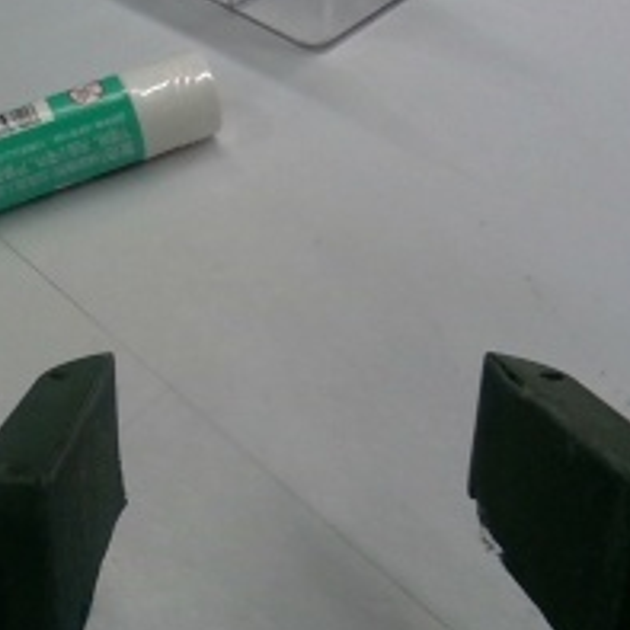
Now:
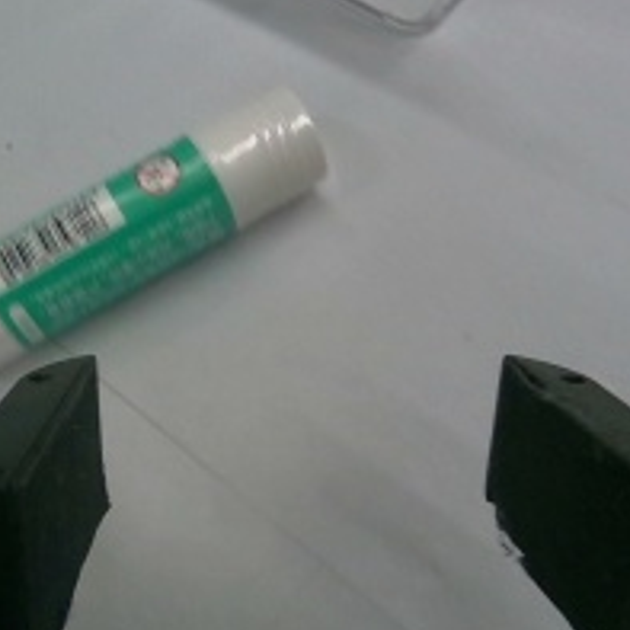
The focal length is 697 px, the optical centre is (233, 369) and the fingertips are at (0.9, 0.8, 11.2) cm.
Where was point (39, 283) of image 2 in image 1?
out of view
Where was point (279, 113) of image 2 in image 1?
[189, 68]
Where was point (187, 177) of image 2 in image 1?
[109, 97]
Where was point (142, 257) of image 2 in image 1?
[64, 151]
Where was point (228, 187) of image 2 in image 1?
[142, 114]
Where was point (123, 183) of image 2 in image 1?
[58, 98]
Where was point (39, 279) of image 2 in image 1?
out of view
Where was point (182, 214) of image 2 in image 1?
[101, 122]
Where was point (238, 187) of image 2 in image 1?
[150, 117]
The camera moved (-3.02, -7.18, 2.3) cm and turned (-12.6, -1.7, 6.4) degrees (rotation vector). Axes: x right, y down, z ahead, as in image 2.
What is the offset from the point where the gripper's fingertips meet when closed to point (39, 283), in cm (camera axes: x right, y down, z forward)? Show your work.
Same point in image 1: out of view, so can't triangulate
Depth by eye ≈ 15.0 cm
Right of the camera = (x - centre x) × depth / focal length = (39 - 233) × 15.0 / 697 = -4.2 cm
Down from the camera = (y - centre y) × depth / focal length = (283 - 369) × 15.0 / 697 = -1.9 cm
Offset = (right, down, depth) - fingertips = (-4.2, -1.9, 15.0) - (0.9, 0.8, 11.2) = (-5.1, -2.7, 3.8) cm
Would the fingertips close on that exact spot? no
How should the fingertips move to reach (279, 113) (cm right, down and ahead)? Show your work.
Same point in image 1: (189, 68)
Lens distortion: small
Without the rotation = (189, 68) rotated by (12.6, 1.7, -6.4) degrees = (158, -128)
Shift in y = -128 - 113 = -241 px
Pixels from centre = -128 - 369 = -497 px
Depth = (focal length × move down - pixels from centre × move ahead) / shift = (697 × (-7.18) - (-497) × 2.3) / (-241) = (-5004.46 - (-1143.1)) / (-241) = -3861.36 / (-241) = 16.0 cm
Right of the camera = (x - centre x) × depth / focal length = (279 - 233) × 16.0 / 697 = 1.1 cm
Down from the camera = (y - centre y) × depth / focal length = (113 - 369) × 16.0 / 697 = -5.9 cm
Offset = (right, down, depth) - fingertips = (1.1, -5.9, 16.0) - (0.9, 0.8, 11.2) = (0.2, -6.7, 4.8) cm
Would the fingertips close on that exact spot? no
